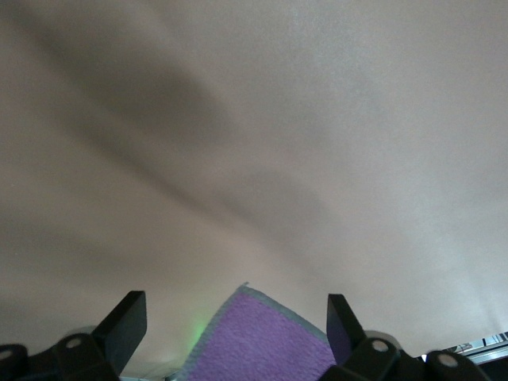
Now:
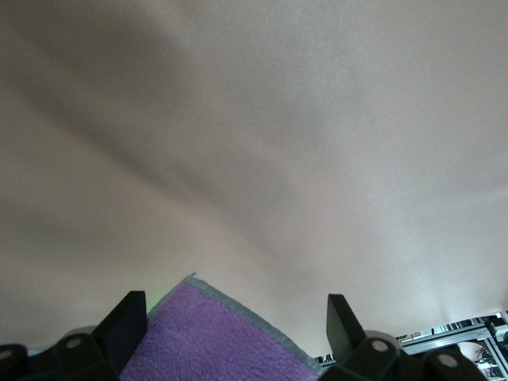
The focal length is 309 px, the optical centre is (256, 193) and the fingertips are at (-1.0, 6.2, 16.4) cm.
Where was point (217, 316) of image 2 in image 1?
[276, 324]
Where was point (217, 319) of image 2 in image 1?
[276, 326]
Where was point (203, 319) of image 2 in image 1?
[264, 326]
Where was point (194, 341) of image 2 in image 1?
[258, 346]
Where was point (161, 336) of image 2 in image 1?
[227, 341]
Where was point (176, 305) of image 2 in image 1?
[238, 314]
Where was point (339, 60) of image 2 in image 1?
[359, 91]
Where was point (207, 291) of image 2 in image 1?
[266, 302]
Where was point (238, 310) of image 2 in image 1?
[294, 319]
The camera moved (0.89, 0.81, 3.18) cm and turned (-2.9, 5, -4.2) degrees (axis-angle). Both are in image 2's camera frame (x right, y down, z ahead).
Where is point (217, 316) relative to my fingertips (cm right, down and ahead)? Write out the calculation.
Match in image 1: (276, 324)
Lens distortion: small
Corrected for the turn = (276, 324) rotated by (2.9, -5, 4.2) degrees = (240, 306)
Shift in x = 240 − 217 = 23 px
Pixels from centre = 240 − 256 = -16 px
Depth = (focal length × move right − pixels from centre × move ahead) ÷ shift = (309 × 0.89 − (-16) × 3.18) ÷ 23 = (275.01 − (-50.88)) ÷ 23 = 325.89 ÷ 23 = 14.2 cm
Right of the camera = (x − centre x) × depth ÷ focal length = (217 − 256) × 14.2 ÷ 309 = -1.8 cm
Down from the camera = (y − centre y) × depth ÷ focal length = (316 − 193) × 14.2 ÷ 309 = 5.7 cm
Offset = (right, down, depth) − fingertips = (-1.8, 5.7, 14.2) − (-1.0, 6.2, 16.4) = (-0.8, -0.5, -2.2) cm
If I closed now, would that point be between the fingertips? yes
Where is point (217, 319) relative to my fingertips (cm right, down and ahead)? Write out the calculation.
Match in image 1: (276, 326)
Lens distortion: small
Corrected for the turn = (276, 326) rotated by (2.9, -5, 4.2) degrees = (240, 308)
Shift in x = 240 − 217 = 23 px
Pixels from centre = 240 − 256 = -16 px
Depth = (focal length × move right − pixels from centre × move ahead) ÷ shift = (309 × 0.89 − (-16) × 3.18) ÷ 23 = (275.01 − (-50.88)) ÷ 23 = 325.89 ÷ 23 = 14.2 cm
Right of the camera = (x − centre x) × depth ÷ focal length = (217 − 256) × 14.2 ÷ 309 = -1.8 cm
Down from the camera = (y − centre y) × depth ÷ focal length = (319 − 193) × 14.2 ÷ 309 = 5.8 cm
Offset = (right, down, depth) − fingertips = (-1.8, 5.8, 14.2) − (-1.0, 6.2, 16.4) = (-0.8, -0.4, -2.2) cm
If I closed now, would that point be between the fingertips? yes
